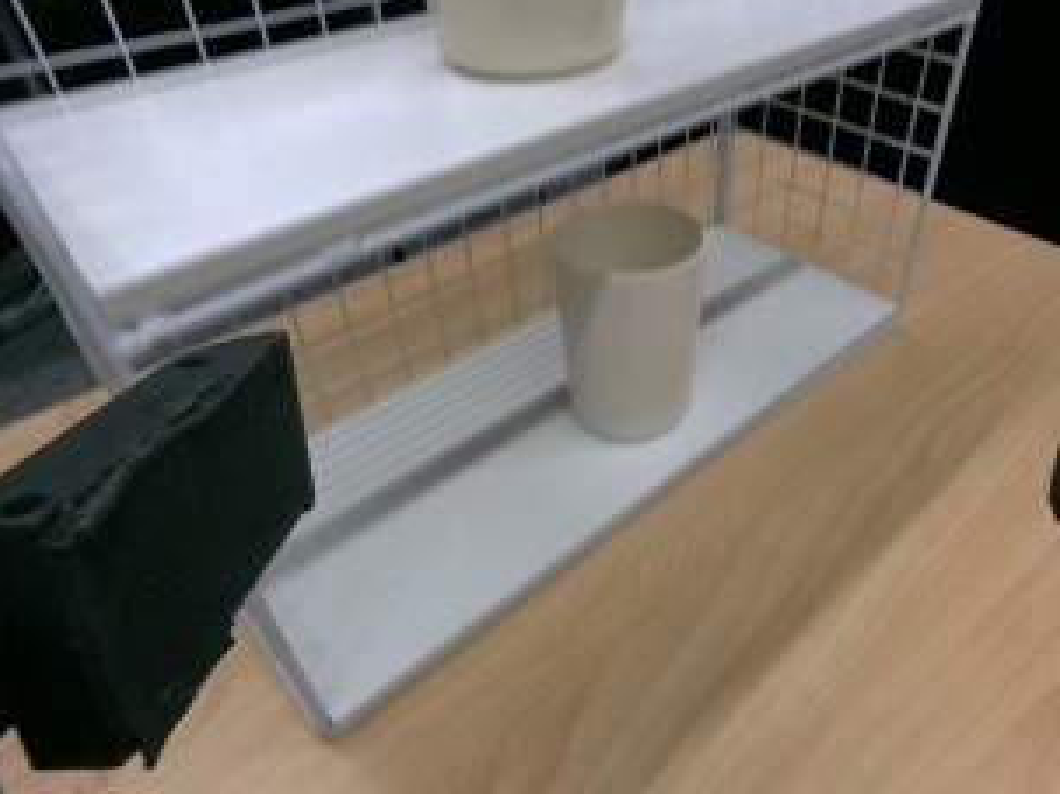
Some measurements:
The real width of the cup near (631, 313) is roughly 6.4 centimeters.
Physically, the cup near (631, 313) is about 11.7 centimeters in length.
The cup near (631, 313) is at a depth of 33.6 centimeters.
